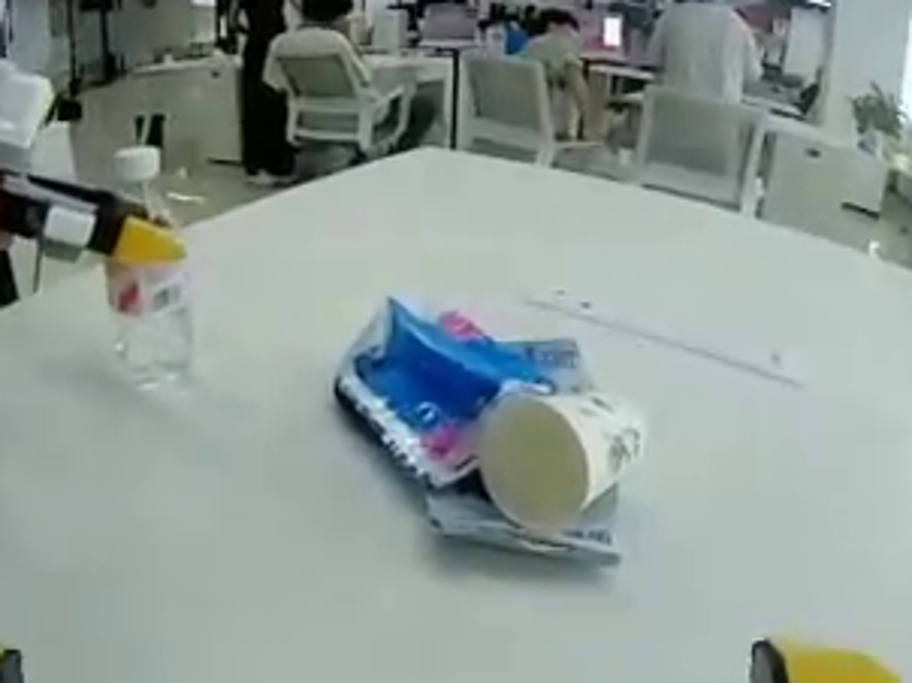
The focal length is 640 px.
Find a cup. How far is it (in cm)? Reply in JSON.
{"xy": [557, 454], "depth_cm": 30.6}
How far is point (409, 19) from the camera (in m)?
3.445
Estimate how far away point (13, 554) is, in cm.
32.1
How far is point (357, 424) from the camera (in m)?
0.442
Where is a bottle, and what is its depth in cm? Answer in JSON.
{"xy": [146, 291], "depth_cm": 41.7}
